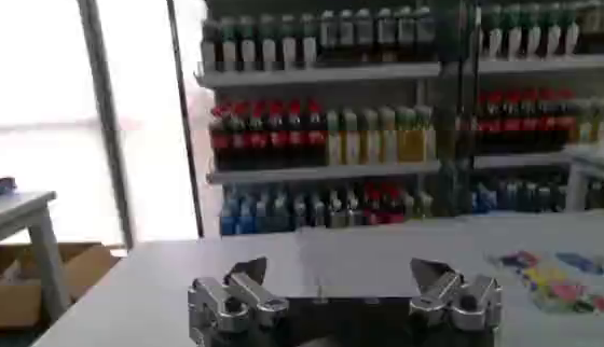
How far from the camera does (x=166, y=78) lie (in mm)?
1915

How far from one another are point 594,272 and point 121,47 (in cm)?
210.9

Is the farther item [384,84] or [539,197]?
[384,84]

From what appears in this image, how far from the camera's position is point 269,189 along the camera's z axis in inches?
61.61

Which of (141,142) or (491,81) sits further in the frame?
(141,142)

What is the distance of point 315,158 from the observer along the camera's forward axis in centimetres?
137.2

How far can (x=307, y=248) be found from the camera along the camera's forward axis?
548mm

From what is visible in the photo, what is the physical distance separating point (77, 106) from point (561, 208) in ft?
7.809

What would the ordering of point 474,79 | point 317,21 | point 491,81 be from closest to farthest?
point 474,79
point 317,21
point 491,81

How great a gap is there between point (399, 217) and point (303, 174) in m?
0.418

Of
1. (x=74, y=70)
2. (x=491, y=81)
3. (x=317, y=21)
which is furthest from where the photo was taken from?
(x=74, y=70)

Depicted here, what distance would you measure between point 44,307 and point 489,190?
2037 mm

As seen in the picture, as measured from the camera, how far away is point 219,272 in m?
0.497

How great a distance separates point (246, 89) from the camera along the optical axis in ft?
5.325

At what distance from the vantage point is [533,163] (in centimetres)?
132.3

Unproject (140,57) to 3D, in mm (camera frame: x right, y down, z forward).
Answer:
(-840, -605, 1897)

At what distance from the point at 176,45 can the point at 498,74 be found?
1.368 metres

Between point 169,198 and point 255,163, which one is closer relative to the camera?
point 255,163

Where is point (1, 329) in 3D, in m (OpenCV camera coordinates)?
(-1.346, 0.700, 1.647)

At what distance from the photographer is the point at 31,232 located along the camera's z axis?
3.254ft

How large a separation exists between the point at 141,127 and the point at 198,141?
0.827 m

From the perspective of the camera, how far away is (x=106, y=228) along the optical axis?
2117 millimetres

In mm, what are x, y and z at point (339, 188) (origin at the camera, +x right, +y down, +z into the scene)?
(166, 65, 1574)
